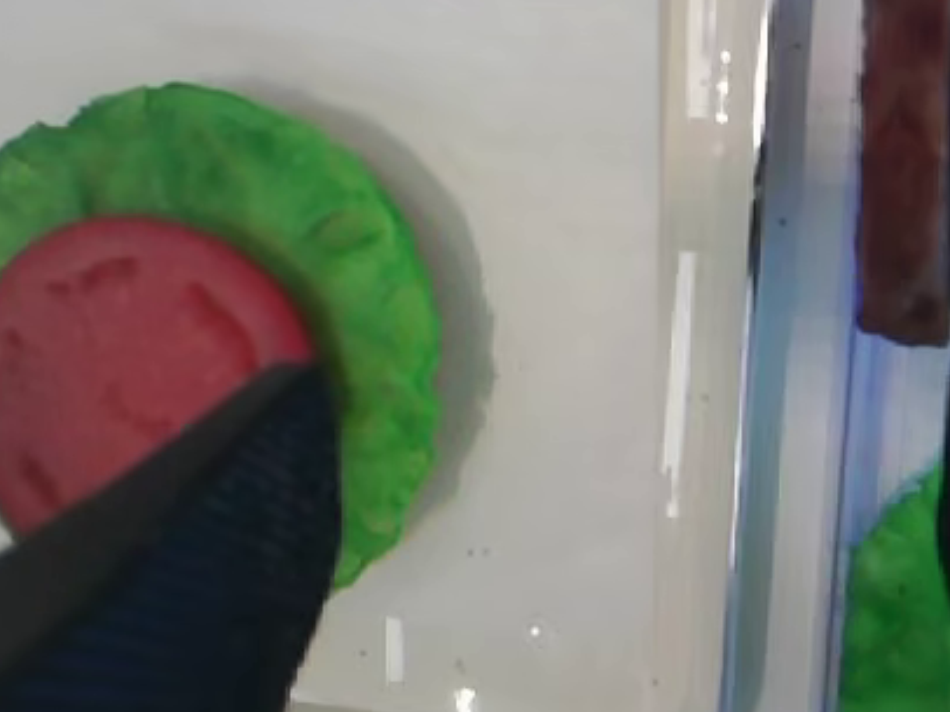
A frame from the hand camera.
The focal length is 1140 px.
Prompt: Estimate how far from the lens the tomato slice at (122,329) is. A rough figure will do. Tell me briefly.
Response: Approximately 10 inches.

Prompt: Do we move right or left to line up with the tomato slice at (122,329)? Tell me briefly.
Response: Easy: left.

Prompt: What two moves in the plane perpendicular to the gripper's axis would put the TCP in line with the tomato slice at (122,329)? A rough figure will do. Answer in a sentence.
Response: The gripper should go 4 inches to the left and 2 inches down.

